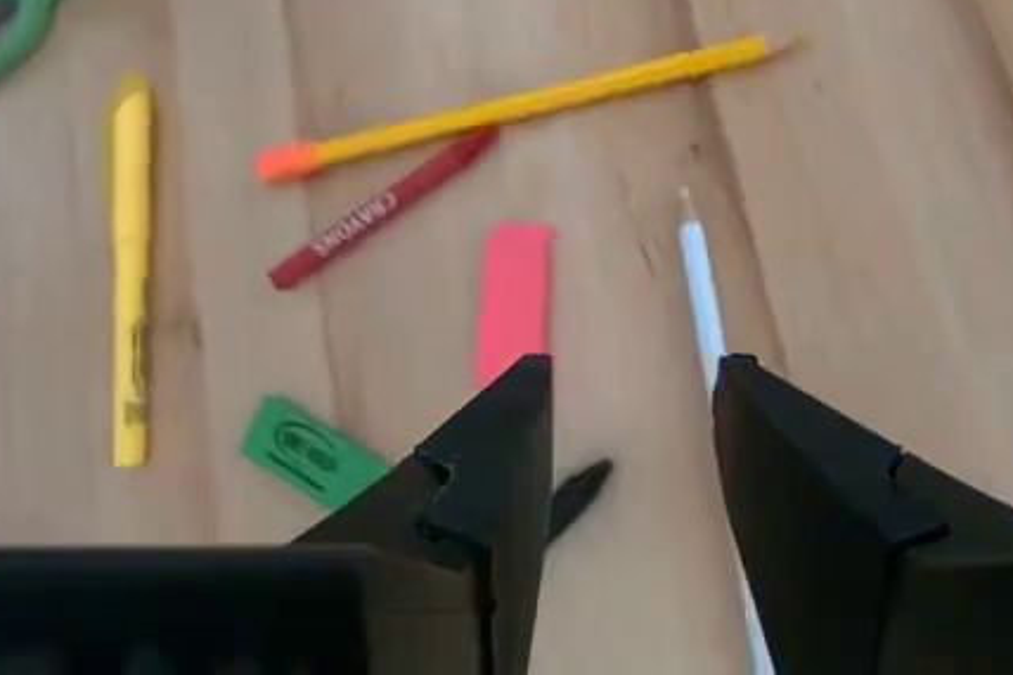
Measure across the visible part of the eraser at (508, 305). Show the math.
Physical size ≈ 2.2 cm
Endpoints: (476, 304), (547, 307)
Size in the image = √((547 − 476)² + (307 − 304)²) = 71 px
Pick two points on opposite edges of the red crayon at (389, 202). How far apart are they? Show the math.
Physical size ≈ 8.8 cm
Endpoints: (274, 284), (493, 130)
Size in the image = √((493 − 274)² + (284 − 130)²) = 268 px
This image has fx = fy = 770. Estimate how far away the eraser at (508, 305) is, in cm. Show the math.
Depth = focal length × physical size ÷ size in the image = 770 × 2.2 ÷ 71 = 23.9 cm
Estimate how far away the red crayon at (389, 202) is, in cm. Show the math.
Depth = focal length × physical size ÷ size in the image = 770 × 8.8 ÷ 268 = 25.3 cm
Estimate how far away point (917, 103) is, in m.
0.217
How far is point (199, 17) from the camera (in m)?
0.283
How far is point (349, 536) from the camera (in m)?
0.059
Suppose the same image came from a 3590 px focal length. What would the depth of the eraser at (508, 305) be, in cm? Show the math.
Depth = focal length × physical size ÷ size in the image = 3590 × 2.2 ÷ 71 = 111.2 cm
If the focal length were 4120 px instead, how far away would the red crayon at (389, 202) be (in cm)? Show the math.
Depth = focal length × physical size ÷ size in the image = 4120 × 8.8 ÷ 268 = 135.3 cm
